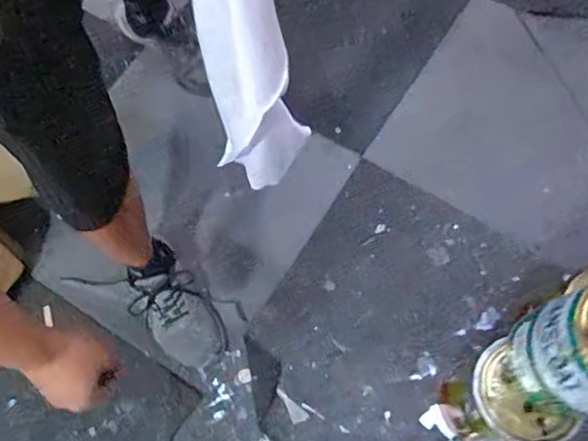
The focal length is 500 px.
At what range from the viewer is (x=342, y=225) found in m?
1.096

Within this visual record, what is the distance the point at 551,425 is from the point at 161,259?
2.296 feet

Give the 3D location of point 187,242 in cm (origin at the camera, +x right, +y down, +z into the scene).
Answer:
(-22.1, 4.7, 103.2)

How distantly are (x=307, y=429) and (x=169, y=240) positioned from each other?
1.517 feet

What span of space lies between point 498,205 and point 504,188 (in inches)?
1.93

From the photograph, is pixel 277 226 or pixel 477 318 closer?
pixel 477 318

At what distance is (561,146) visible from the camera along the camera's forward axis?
119.9 cm

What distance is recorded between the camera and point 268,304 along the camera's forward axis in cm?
100.9

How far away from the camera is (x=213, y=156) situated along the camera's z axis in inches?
44.33

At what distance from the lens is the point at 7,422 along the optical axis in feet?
2.948

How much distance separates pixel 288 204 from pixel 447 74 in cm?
61.8

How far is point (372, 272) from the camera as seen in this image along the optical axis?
1051 millimetres

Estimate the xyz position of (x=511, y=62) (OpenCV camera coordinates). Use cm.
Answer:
(58.4, -42.1, 135.9)

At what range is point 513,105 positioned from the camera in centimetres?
132.2

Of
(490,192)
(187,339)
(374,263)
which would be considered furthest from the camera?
(490,192)

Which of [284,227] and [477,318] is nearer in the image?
[477,318]

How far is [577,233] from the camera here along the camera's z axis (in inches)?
42.80

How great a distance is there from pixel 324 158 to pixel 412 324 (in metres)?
0.425

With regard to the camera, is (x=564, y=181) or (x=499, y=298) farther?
(x=564, y=181)

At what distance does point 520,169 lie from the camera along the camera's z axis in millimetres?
1215

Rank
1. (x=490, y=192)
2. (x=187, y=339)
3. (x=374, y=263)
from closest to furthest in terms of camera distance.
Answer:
1. (x=187, y=339)
2. (x=374, y=263)
3. (x=490, y=192)

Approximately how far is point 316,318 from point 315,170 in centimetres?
34.6

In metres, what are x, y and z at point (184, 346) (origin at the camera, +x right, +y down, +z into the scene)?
(-0.209, 0.239, 0.929)
